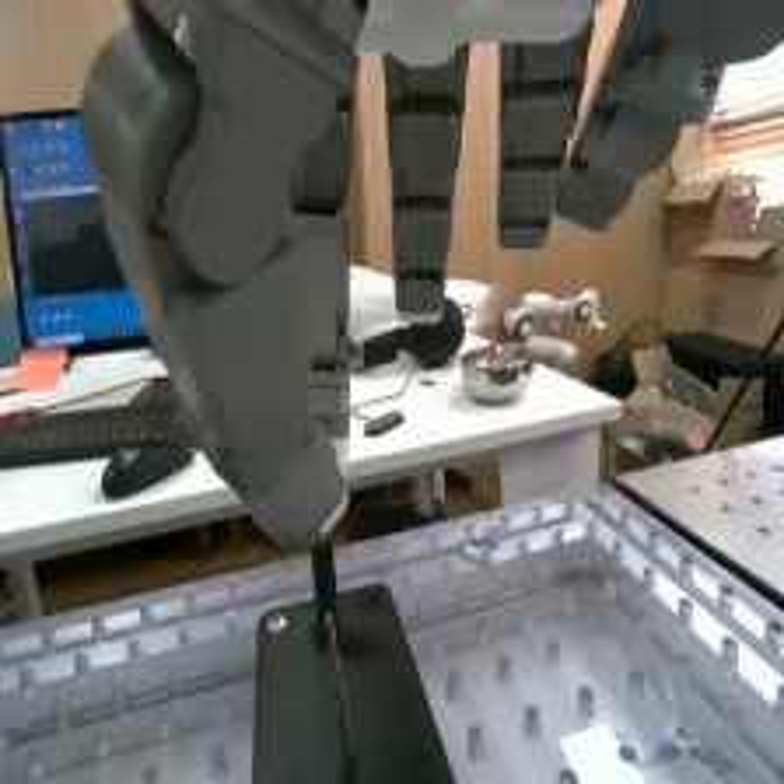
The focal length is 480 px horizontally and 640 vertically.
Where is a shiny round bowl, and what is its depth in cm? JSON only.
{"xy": [491, 372], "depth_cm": 71.5}
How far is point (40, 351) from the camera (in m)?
0.850
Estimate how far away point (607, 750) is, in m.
0.180
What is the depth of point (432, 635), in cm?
24.0
